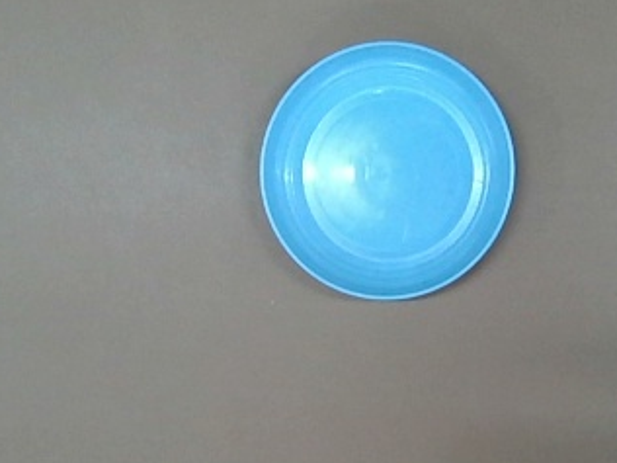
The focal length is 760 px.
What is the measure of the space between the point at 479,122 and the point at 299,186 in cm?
15.2

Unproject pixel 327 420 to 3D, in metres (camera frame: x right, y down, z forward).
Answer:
(0.016, 0.161, 0.629)

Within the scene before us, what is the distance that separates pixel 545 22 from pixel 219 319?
1.170 feet

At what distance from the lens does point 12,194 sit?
665 mm

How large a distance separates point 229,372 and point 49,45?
1.001 ft

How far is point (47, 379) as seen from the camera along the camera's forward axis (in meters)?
0.66

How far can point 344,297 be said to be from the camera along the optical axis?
62.8 cm

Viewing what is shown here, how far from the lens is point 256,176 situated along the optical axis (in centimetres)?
63.9

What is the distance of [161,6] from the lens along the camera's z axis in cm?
65.0

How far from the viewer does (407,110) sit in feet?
2.03

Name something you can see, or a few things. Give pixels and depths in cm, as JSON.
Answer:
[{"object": "blue plate", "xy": [385, 168], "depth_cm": 62.0}]

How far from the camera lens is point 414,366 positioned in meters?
0.62

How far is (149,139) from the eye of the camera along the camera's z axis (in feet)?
2.13

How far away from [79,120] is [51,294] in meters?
0.15

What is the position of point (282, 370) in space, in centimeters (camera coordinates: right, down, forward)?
(-2.2, 11.8, 63.5)

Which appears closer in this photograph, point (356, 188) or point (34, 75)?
point (356, 188)

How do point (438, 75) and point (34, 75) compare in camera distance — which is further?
point (34, 75)
